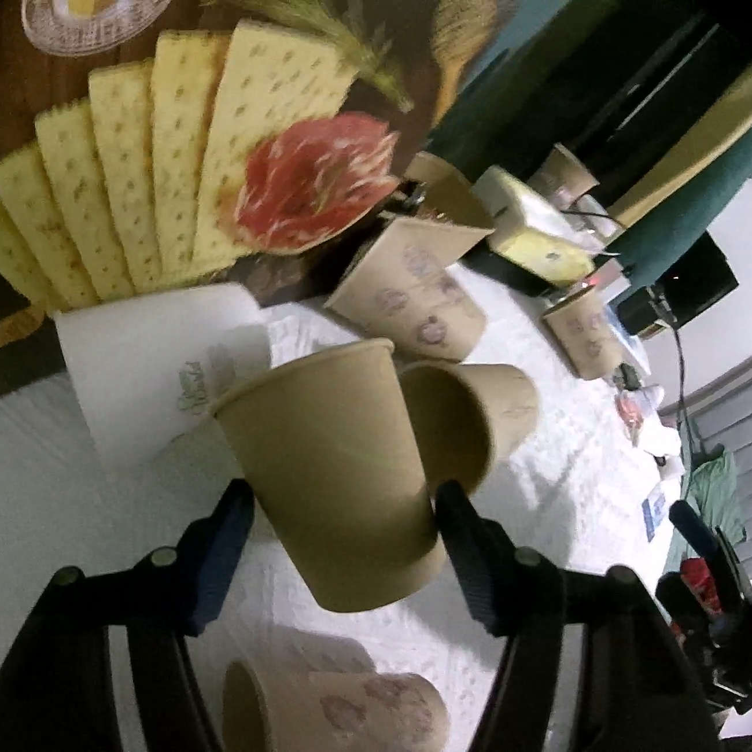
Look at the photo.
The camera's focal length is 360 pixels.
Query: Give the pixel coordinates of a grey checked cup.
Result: Grey checked cup not visible
Query: Is a white cup in the frame?
Result: Yep
Query: At which pixel can you see a plain brown paper cup, and how far away, in millimeters?
Result: (335,480), 96 millimeters
